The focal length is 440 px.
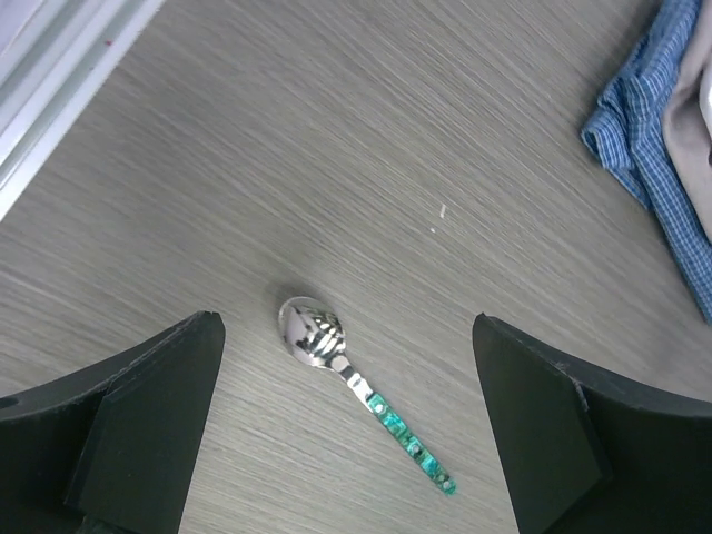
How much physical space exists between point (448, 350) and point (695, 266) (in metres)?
0.264

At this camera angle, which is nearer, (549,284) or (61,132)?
(61,132)

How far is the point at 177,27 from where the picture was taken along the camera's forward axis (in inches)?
11.15

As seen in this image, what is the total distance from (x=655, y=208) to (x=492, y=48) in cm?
20.9

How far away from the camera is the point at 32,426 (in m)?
0.061

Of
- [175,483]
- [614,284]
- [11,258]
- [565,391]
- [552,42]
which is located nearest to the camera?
[565,391]

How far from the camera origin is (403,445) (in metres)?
0.335

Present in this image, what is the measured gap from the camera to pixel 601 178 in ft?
1.299

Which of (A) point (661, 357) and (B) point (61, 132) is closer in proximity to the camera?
(B) point (61, 132)

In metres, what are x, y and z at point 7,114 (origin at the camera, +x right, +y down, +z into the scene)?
(-0.208, -0.092, 0.257)

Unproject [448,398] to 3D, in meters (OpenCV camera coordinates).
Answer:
(0.075, 0.105, 0.355)

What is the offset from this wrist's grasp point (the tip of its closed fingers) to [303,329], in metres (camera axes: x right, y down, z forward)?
(-0.032, 0.022, 0.141)

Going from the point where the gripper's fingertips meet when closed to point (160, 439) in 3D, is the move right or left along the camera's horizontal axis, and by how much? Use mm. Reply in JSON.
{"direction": "left", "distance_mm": 43}

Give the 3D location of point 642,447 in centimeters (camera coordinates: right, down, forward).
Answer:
(4.2, 2.6, 6.4)

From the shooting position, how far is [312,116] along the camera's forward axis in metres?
0.312

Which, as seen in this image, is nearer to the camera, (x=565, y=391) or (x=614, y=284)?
(x=565, y=391)

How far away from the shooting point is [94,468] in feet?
0.247

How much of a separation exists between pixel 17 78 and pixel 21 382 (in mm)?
183

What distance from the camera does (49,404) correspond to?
2.83 inches

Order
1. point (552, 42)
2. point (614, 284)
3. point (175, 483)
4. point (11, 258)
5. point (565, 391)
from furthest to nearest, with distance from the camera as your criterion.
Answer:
point (614, 284), point (552, 42), point (11, 258), point (175, 483), point (565, 391)

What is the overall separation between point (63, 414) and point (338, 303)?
0.847 feet

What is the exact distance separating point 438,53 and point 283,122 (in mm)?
139

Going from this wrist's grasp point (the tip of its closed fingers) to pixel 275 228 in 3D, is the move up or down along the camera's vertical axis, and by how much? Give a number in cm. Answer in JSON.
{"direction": "up", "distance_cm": 4.7}

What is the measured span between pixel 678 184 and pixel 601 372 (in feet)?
1.271

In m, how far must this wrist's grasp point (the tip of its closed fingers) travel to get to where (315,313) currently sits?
0.149

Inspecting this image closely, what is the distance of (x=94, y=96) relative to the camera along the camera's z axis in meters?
0.270

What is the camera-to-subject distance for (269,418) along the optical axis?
311 mm
